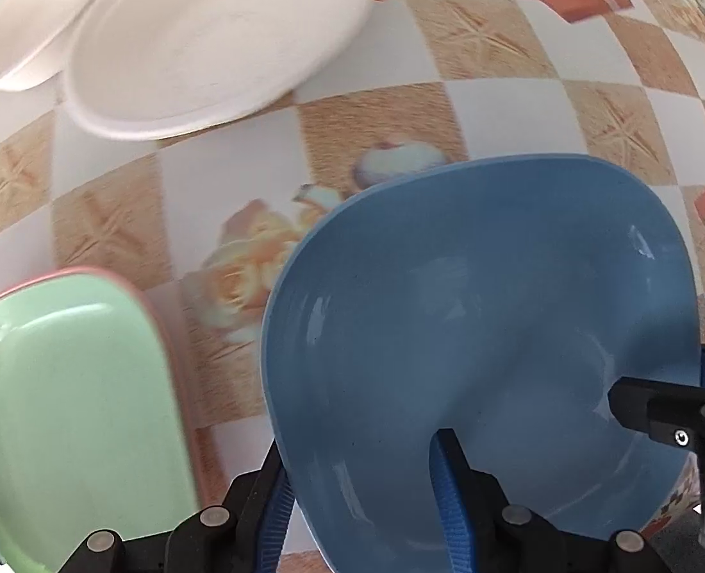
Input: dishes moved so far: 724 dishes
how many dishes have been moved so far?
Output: 724 dishes so far
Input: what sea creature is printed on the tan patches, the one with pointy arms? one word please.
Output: starfish
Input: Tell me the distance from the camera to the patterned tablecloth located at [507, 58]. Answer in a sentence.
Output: In this image, the depth of the patterned tablecloth located at [507, 58] is roughly 18.2 cm.
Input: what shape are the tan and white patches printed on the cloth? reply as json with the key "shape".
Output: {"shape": "square"}
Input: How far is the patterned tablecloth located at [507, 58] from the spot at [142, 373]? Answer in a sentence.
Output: As the crow flies, the patterned tablecloth located at [507, 58] to the spot at [142, 373] is 24.7 cm.
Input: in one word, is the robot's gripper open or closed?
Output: open
